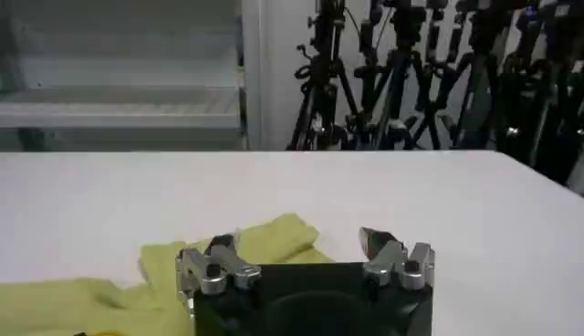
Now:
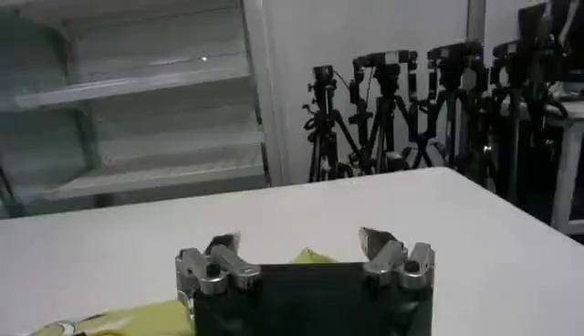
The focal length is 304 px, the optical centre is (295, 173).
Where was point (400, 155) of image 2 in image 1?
[403, 125]
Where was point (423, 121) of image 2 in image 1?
[435, 88]
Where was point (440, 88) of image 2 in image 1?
[466, 48]
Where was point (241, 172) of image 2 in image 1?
[210, 120]
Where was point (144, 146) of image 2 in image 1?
[88, 72]
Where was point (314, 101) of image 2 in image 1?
[312, 43]
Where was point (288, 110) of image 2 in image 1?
[277, 51]
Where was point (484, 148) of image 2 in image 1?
[509, 130]
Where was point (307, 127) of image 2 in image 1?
[298, 75]
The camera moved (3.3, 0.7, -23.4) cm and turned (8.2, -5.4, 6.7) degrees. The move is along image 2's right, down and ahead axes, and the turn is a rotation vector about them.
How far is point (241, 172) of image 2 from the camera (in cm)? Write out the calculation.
Match in image 1: (210, 120)
Lens distortion: small
With the camera's turn undone = (210, 120) rotated by (-8.2, 5.4, -6.7) degrees = (238, 173)
Parallax in x = 238 − 241 = -3 px, too small to triangulate
Depth ≈ 115.3 cm
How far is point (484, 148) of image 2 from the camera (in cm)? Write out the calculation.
Match in image 1: (509, 130)
Lens distortion: small
With the camera's turn undone = (509, 130) rotated by (-8.2, 5.4, -6.7) degrees = (546, 144)
Parallax in x = 546 − 484 = 62 px
Pixels from centre = 546 − 295 = 251 px
Depth = (focal length × move right − pixels from centre × move ahead) ÷ parallax = (304 × 3.3 − 251 × (-23.4)) ÷ 62 = (1003.2 − (-5873.4)) ÷ 62 = 6876.6 ÷ 62 = 110.9 cm
